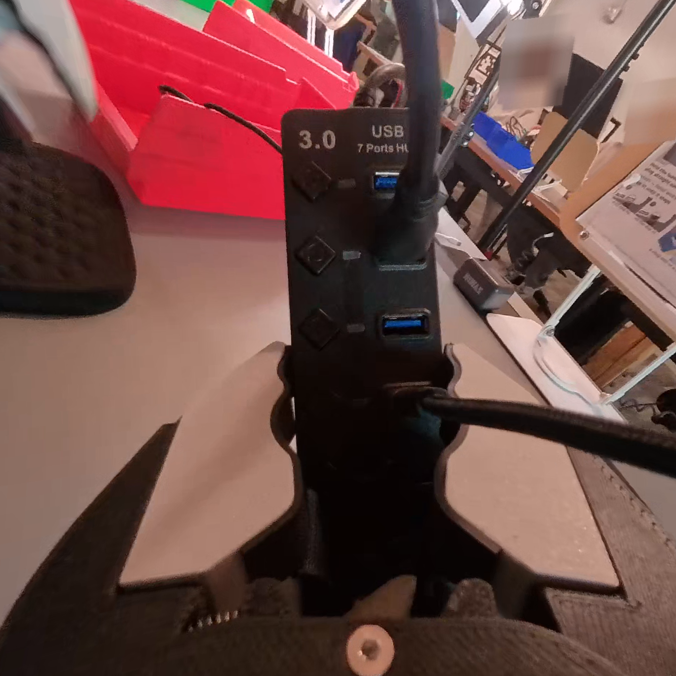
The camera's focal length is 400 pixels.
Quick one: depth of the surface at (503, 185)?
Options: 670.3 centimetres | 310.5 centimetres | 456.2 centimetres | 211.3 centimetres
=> 211.3 centimetres
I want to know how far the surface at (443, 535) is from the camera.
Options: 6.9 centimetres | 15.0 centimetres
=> 6.9 centimetres
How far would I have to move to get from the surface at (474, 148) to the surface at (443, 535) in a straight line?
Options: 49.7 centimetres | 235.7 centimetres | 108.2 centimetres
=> 235.7 centimetres
